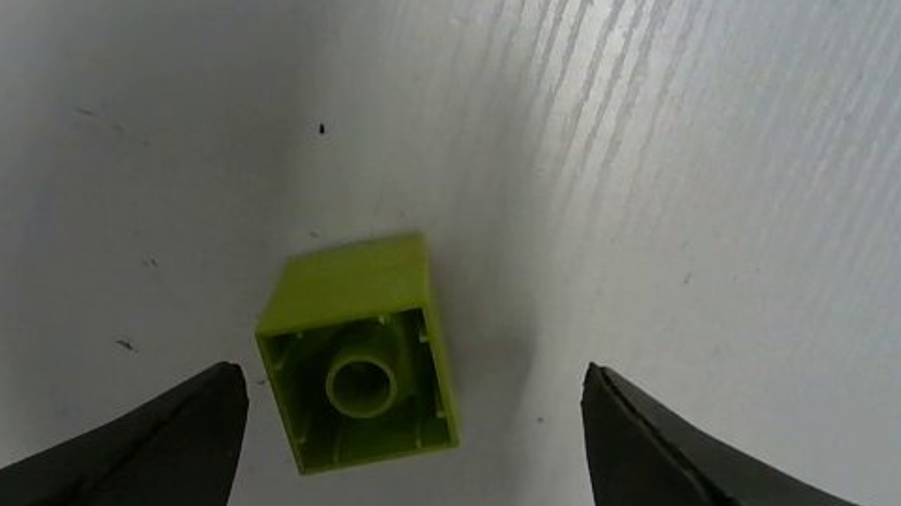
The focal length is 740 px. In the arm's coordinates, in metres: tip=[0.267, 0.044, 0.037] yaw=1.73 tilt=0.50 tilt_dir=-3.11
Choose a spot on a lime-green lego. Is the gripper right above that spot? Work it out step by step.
Lime-green lego: at (362, 357)
Going straight down, the gripper lands at: (411, 375)
Error right in the image ≈ -0.009 m
Error up in the image ≈ 0.011 m
Image right, in the arm's axes = (cos(yaw), sin(yaw)) = (cos(1.73), sin(1.73)) = (-0.159, 0.987)
Image up, in the arm's axes = (-sin(yaw), cos(yaw)) = (-0.987, -0.159)
Move = error right · image right + error up · image up = -0.009 · (-0.159, 0.987) + 0.011 · (-0.987, -0.159) = (-0.009, -0.011) m
Goal = tip + move = (0.267, 0.044) + (-0.009, -0.011) = (0.258, 0.033) m
Length of the move = √((-0.009)² + (-0.011)²) = 0.014 m
Lined up (within 0.02 m)? 0.014 < 0.02, so yes
